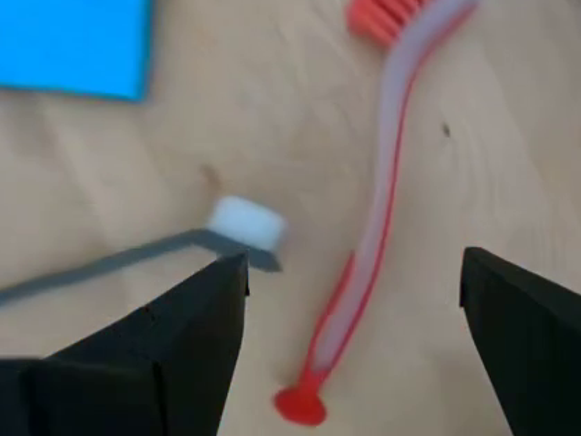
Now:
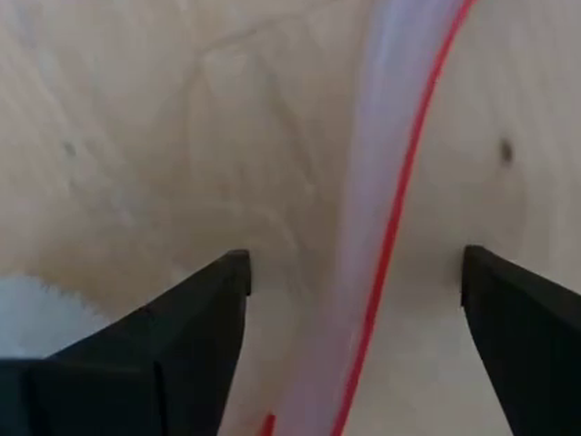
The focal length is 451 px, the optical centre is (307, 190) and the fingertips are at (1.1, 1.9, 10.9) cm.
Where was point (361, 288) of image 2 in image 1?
[384, 194]
